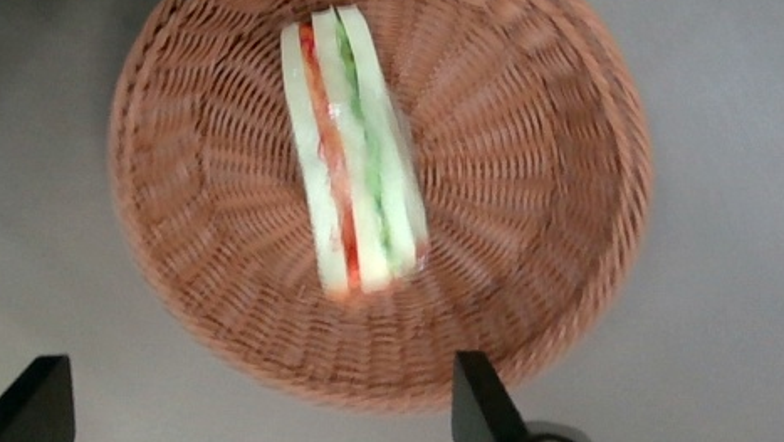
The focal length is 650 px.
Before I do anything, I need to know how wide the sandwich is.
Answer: 0.055 m or so.
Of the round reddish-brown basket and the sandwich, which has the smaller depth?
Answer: The sandwich, by the look of it.
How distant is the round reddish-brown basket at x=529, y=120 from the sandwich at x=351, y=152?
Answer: About 0.116 m apart.
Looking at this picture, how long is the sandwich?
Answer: About 0.149 m, I think.
